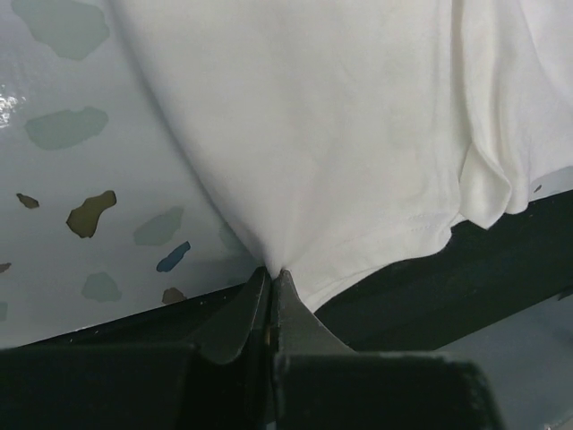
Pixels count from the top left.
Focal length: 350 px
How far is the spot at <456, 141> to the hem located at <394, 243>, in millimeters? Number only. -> 55
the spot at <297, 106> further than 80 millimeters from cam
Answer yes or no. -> Yes
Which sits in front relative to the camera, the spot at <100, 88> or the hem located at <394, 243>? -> spot at <100, 88>
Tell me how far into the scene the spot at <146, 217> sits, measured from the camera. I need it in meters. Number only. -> 0.12
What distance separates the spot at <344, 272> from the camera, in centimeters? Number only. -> 16
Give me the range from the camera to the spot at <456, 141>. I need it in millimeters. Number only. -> 161
